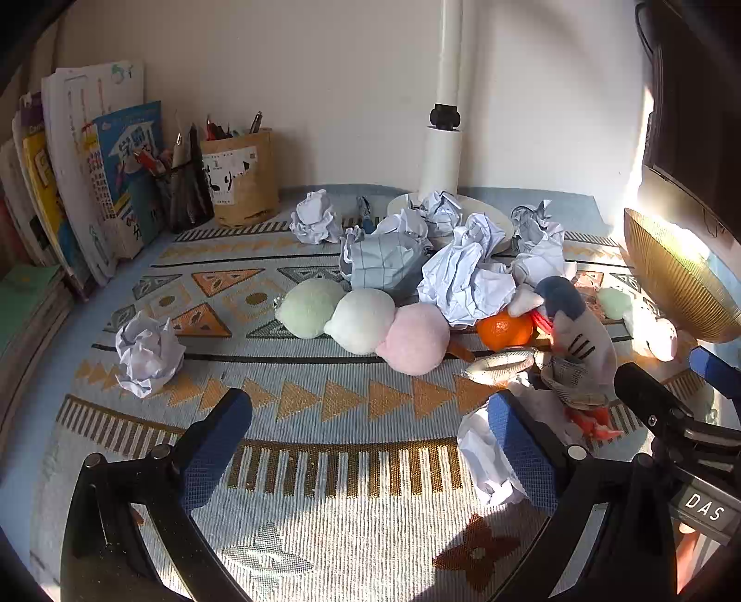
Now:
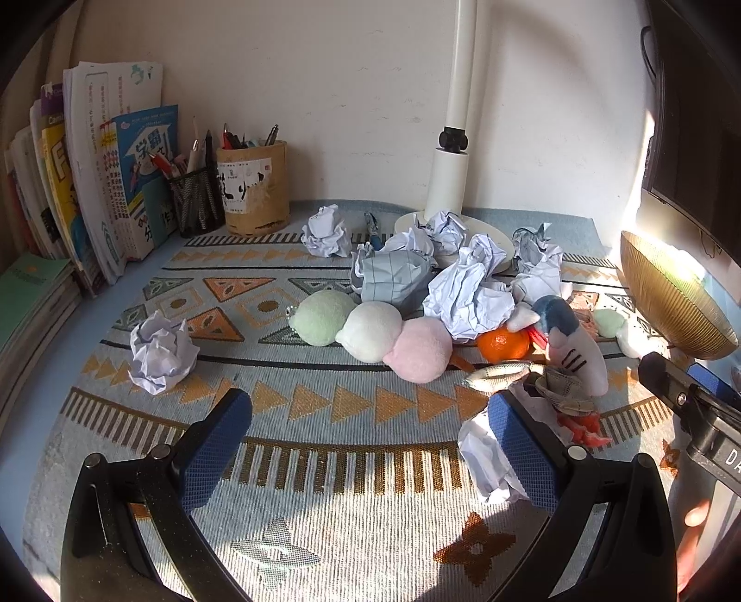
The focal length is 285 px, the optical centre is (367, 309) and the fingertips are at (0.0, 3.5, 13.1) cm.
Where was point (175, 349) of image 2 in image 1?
[159, 350]
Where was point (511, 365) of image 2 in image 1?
[514, 353]
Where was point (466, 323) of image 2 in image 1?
[463, 309]
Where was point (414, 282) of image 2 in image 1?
[406, 266]
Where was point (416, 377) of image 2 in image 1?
[411, 368]
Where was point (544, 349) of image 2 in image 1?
[549, 334]
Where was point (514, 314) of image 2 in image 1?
[516, 297]
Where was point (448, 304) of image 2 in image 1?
[443, 288]
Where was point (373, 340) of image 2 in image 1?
[365, 329]
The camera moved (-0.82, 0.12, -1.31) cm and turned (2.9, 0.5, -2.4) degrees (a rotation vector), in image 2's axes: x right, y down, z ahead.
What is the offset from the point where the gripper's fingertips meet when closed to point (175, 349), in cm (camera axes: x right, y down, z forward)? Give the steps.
Match in image 1: (159, 350)
Lens distortion: too large to triangulate
Estimated depth ≈ 15.4 cm
Right of the camera ≈ -12.5 cm
Down from the camera ≈ 2.6 cm
From the fingertips = (right, down, depth) - fingertips = (-12.5, 2.6, 15.4) - (0.0, 3.5, 13.1) = (-12.5, -0.9, 2.3) cm
Is that point where the fingertips would close? no
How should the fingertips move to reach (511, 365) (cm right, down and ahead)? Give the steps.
Match in image 1: (514, 353)
Lens distortion: too large to triangulate
Estimated depth ≈ 15.0 cm
Right of the camera ≈ 8.5 cm
Down from the camera ≈ 3.3 cm
From the fingertips = (right, down, depth) - fingertips = (8.5, 3.3, 15.0) - (0.0, 3.5, 13.1) = (8.5, -0.2, 1.9) cm
Is that point where the fingertips would close? no
